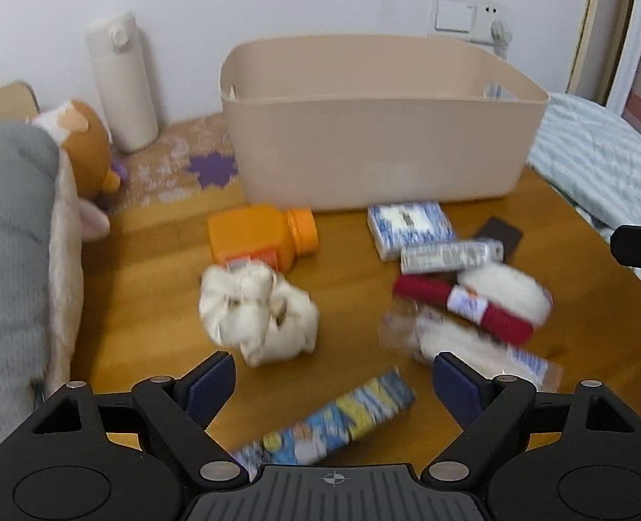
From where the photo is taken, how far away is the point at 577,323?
261mm

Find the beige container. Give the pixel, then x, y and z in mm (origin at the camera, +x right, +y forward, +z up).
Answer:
[378, 133], at (43, 281, 96)

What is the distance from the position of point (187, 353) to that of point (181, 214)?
157mm

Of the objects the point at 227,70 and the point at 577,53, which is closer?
the point at 227,70

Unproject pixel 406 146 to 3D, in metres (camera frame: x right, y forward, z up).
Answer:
(0.067, 0.293, 0.090)

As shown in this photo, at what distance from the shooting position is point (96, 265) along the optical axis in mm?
313

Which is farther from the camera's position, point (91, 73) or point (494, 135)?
point (91, 73)

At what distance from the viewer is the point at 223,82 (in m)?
0.303

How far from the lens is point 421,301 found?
266mm

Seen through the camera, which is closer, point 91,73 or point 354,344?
point 354,344

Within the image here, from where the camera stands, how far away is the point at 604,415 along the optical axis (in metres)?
0.072

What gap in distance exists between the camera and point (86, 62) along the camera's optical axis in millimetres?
395

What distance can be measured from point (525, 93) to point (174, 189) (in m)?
0.379

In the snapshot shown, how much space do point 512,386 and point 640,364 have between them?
10.02 inches

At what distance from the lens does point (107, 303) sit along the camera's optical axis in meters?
0.283

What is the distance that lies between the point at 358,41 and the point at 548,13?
45.9cm

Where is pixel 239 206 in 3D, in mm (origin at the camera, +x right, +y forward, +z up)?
(-78, 364, 51)

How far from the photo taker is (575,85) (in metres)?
0.654

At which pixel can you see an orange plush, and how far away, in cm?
(87, 149), 32.8 cm
